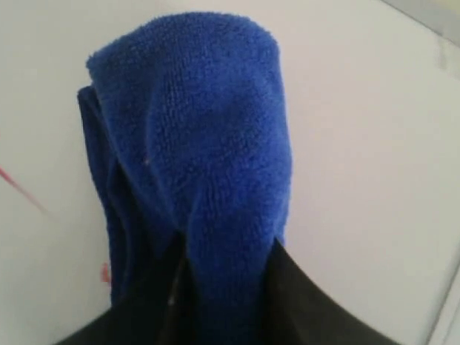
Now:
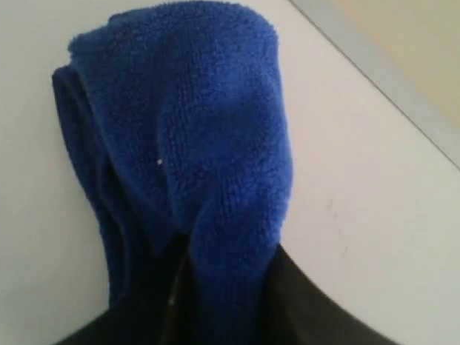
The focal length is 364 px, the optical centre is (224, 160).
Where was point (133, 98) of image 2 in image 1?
moved
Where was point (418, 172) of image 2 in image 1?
[371, 27]
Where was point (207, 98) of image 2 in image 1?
moved
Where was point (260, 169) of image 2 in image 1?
moved
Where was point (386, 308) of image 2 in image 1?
[341, 153]
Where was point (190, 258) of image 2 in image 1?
on the gripper
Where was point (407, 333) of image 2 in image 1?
[370, 179]
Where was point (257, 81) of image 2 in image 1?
moved
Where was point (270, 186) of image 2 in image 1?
moved
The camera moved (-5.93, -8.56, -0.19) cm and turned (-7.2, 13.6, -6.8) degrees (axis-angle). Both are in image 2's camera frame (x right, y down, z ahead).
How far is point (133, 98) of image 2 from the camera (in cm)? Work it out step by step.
In image 1: it moved, so can't triangulate
Depth ≈ 10.1 cm
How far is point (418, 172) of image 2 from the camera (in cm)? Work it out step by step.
In image 1: (371, 27)
Lens distortion: small
Without the rotation = (371, 27) rotated by (7.2, -13.6, 6.8) degrees = (299, -3)
Parallax in y = -3 − 172 = -175 px
Pixels from centre = -3 − 160 = -163 px
Depth = (focal length × move down − pixels from centre × move ahead) ÷ parallax = (364 × (-8.56) − (-163) × (-0.19)) ÷ (-175) = (-3115.84 − 30.97) ÷ (-175) = -3146.81 ÷ (-175) = 18.0 cm
